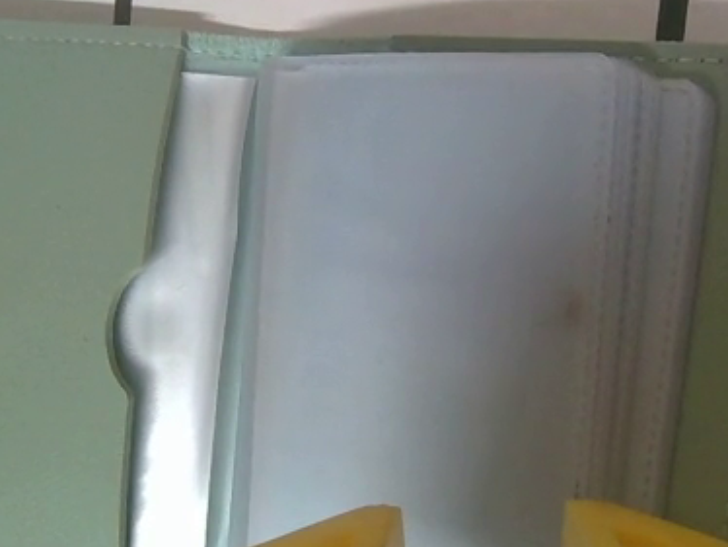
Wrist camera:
### Report the depth value at pixel (590,442). (Unit: cm)
9.4 centimetres

### Please estimate how far pixel (590,442) lies from pixel (180,394). (Unit: cm)
7.7 centimetres

### which of pixel (240,195) and pixel (433,524) does the camera see from farther away
pixel (240,195)

### Which one's nearer, pixel (596,238) or pixel (39,242)?
pixel (596,238)

